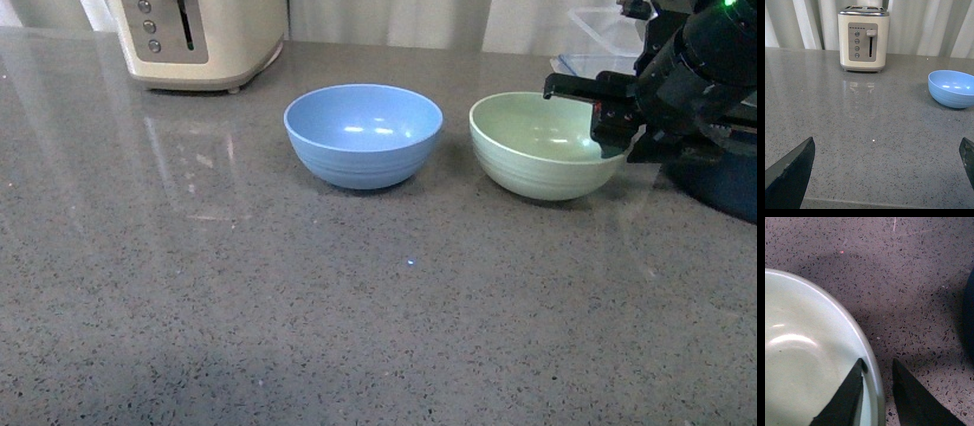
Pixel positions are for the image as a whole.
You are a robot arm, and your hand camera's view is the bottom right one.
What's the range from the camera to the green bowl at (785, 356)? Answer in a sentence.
The estimated depth of the green bowl at (785, 356) from the camera is 4.7 in.
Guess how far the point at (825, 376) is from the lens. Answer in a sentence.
From where the picture was taken, the point at (825, 376) is about 4.6 in away.
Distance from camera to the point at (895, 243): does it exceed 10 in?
No
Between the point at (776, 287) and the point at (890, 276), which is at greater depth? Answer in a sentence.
Checking the point at (776, 287) against the point at (890, 276), the farther from the camera turns out to be the point at (890, 276).
